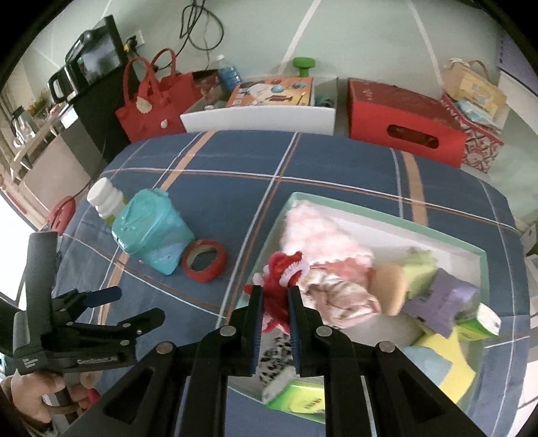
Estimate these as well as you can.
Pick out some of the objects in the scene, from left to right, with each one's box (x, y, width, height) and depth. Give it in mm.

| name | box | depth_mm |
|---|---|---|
| white bottle | [87, 177, 41, 50] | 256 |
| red handbag | [115, 57, 71, 85] | 475 |
| white box | [180, 78, 158, 57] | 397 |
| red tape roll | [182, 240, 45, 43] | 239 |
| white tray | [230, 193, 259, 217] | 234 |
| red cardboard box | [348, 79, 118, 89] | 364 |

